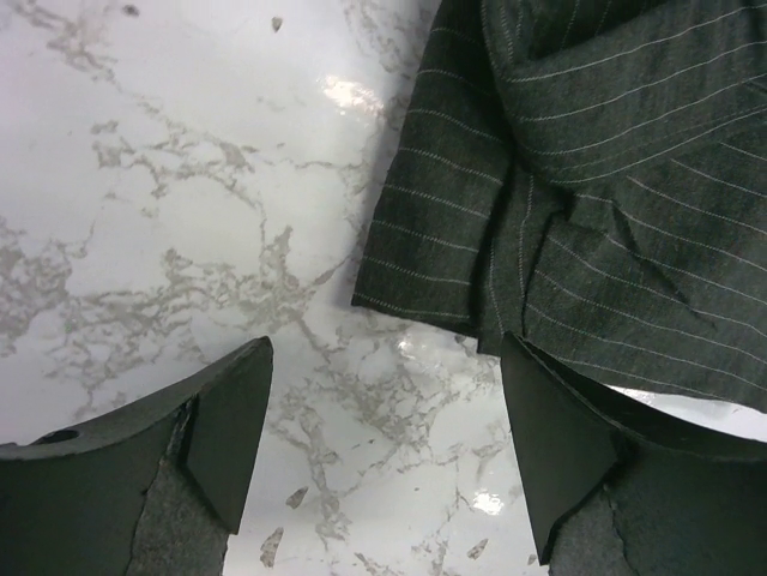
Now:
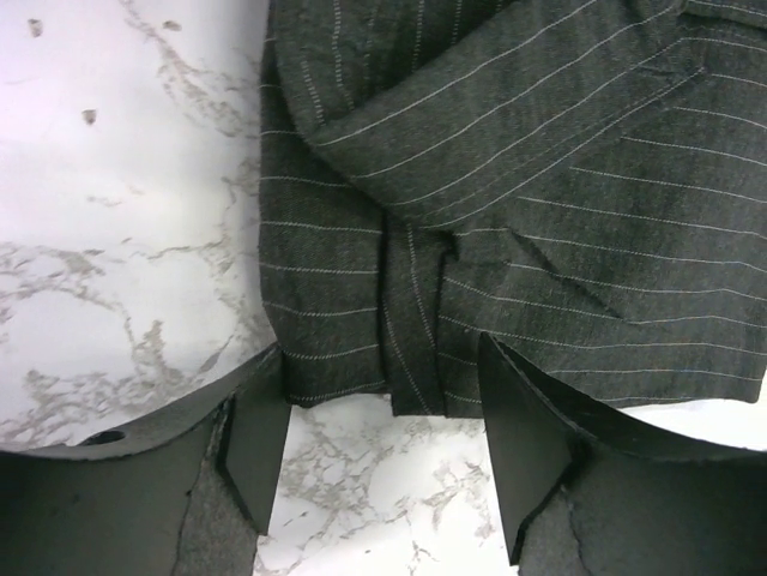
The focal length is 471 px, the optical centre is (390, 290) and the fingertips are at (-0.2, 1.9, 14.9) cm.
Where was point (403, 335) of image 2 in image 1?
[499, 282]
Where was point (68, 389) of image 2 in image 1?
[198, 274]
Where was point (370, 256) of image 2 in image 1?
[489, 202]
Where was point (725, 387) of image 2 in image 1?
[746, 393]
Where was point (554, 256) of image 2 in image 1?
[639, 237]
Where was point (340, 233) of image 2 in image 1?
[472, 175]
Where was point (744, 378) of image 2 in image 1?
[763, 388]
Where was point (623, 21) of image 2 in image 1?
[747, 37]
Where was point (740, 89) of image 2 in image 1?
out of view
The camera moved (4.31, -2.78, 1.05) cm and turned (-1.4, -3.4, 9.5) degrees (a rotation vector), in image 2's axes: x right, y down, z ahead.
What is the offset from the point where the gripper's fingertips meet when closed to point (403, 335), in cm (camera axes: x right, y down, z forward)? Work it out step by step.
In image 1: (499, 282)
Lens distortion: small
Corrected for the turn = (499, 282) rotated by (1.4, 3.4, -9.5) degrees = (525, 250)
Disparity in x = 525 − 403 = 122 px
Pixels from centre = 525 − 390 = 135 px
Depth = (focal length × move right − pixels from centre × move ahead) / disparity = (471 × 4.31 − 135 × 1.05) / 122 = (2030.01 − 141.75) / 122 = 1888.26 / 122 = 15.5 cm
Right of the camera = (x − centre x) × depth / focal length = (403 − 390) × 15.5 / 471 = 0.4 cm
Down from the camera = (y − centre y) × depth / focal length = (335 − 290) × 15.5 / 471 = 1.5 cm
From the fingertips = (right, down, depth) − fingertips = (0.4, 1.5, 15.5) − (-0.2, 1.9, 14.9) = (0.6, -0.4, 0.6) cm
Between the fingers? maybe
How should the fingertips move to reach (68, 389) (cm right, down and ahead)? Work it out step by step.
In image 1: (198, 274)
Lens distortion: small
Corrected for the turn = (198, 274) rotated by (1.4, 3.4, -9.5) degrees = (229, 292)
Disparity in x = 229 − 68 = 161 px
Pixels from centre = 229 − 390 = -161 px
Depth = (focal length × move right − pixels from centre × move ahead) / disparity = (471 × 4.31 − (-161) × 1.05) / 161 = (2030.01 − (-169.05)) / 161 = 2199.06 / 161 = 13.7 cm
Right of the camera = (x − centre x) × depth / focal length = (68 − 390) × 13.7 / 471 = -9.4 cm
Down from the camera = (y − centre y) × depth / focal length = (389 − 290) × 13.7 / 471 = 2.9 cm
From the fingertips = (right, down, depth) − fingertips = (-9.4, 2.9, 13.7) − (-0.2, 1.9, 14.9) = (-9.2, 1.0, -1.2) cm
Between the fingers? no
